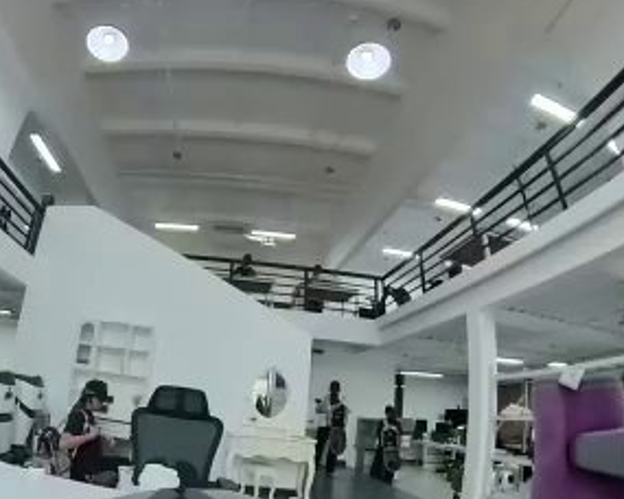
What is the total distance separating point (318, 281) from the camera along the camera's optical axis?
21.824ft

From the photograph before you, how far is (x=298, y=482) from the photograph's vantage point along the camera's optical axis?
3.359 m

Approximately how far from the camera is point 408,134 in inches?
255.84

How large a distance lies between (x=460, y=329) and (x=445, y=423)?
2.789 m

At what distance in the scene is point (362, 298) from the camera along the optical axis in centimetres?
683.4

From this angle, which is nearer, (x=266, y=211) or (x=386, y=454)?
(x=386, y=454)

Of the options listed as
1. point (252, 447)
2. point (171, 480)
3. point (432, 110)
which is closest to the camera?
point (171, 480)

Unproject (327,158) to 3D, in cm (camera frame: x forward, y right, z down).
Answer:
(733.0, 35.9, -189.1)

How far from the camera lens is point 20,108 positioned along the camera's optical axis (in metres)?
3.494

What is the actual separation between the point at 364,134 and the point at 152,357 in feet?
19.052

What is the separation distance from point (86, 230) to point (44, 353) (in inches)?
73.28

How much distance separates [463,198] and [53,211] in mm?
7703

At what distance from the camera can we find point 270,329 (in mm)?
4170

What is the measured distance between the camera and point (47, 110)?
4057 mm

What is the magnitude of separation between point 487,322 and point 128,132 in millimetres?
6809

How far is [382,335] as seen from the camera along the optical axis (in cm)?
621.0

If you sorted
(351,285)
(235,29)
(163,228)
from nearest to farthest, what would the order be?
(235,29)
(351,285)
(163,228)

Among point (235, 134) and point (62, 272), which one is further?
point (235, 134)

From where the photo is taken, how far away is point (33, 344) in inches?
119.05

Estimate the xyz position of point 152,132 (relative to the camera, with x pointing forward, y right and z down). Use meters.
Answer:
(6.133, -2.976, -2.493)

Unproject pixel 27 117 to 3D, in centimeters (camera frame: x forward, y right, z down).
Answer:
(401.6, -423.0, -248.2)

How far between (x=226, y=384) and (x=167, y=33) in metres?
5.418
